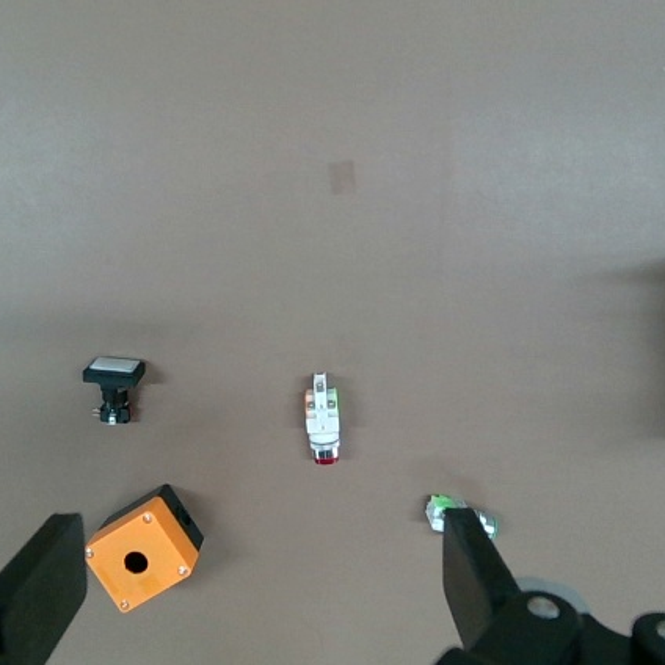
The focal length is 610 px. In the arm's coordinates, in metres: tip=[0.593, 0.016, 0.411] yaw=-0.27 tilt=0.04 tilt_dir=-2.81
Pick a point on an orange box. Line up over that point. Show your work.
Orange box: at (146, 548)
Going straight down, the gripper lands at: (311, 311)
Error right in the picture ≈ -0.149 m
Error up in the picture ≈ -0.202 m
Picture right, in the arm's axes = (cos(yaw), sin(yaw)) = (cos(-0.27), sin(-0.27)) = (0.964, -0.267)
Picture up, in the arm's axes = (-sin(yaw), cos(yaw)) = (0.267, 0.964)
Move = error right × picture right + error up × picture up = -0.149 × (0.964, -0.267) + (-0.202) × (0.267, 0.964) = (-0.198, -0.155) m
Target = tip + move = (0.593, 0.016) + (-0.198, -0.155) = (0.395, -0.139) m
Length of the move = √((-0.198)² + (-0.155)²) = 0.251 m
Lined up to begin with (within 0.02 m)? 0.251 ≥ 0.02, so no
